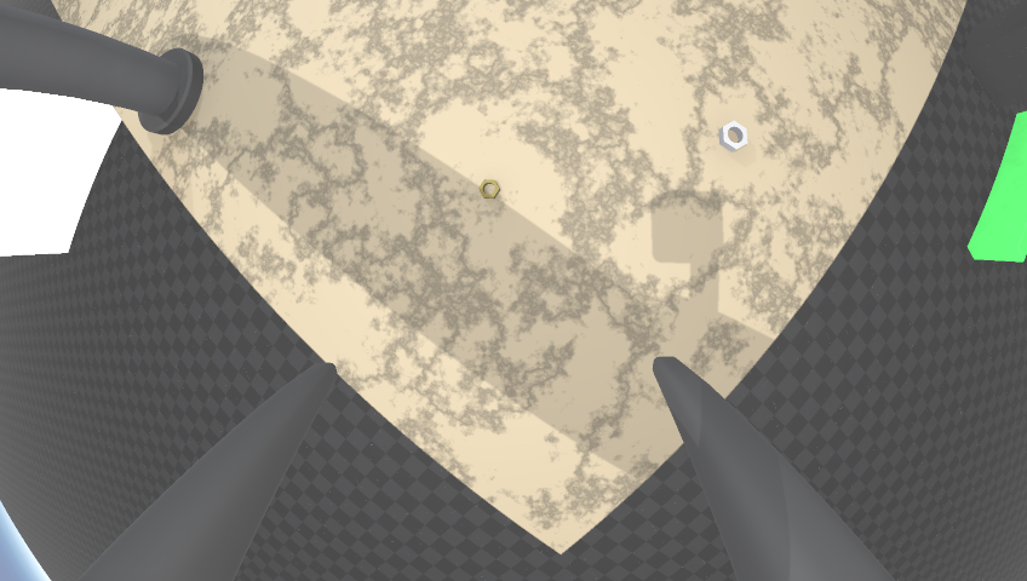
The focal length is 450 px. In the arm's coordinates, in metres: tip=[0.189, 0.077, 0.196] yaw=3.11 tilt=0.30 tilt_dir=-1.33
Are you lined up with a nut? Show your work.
Nut: pixel (483, 185)
Where the gripper would land: (530, 300)
Error right in the picture ~ -0.031 m
Error up in the picture ~ 0.082 m
Picture right, in the arm's axes = (cos(yaw), sin(yaw)) = (cos(3.11), sin(3.11)) = (-1.000, 0.032)
Picture up, in the arm's axes = (-sin(yaw), cos(yaw)) = (-0.032, -1.000)
Move = error right * picture right + error up * picture up = -0.031 * (-1.000, 0.032) + 0.082 * (-0.032, -1.000) = (0.028, -0.083) m
Target = tip + move = (0.189, 0.077) + (0.028, -0.083) = (0.217, -0.006) m
Length of the move = sqrt(0.028**2 + (-0.083)**2) = 0.088 m
Lined up (within 0.02 m)? 0.088 >= 0.02, so no
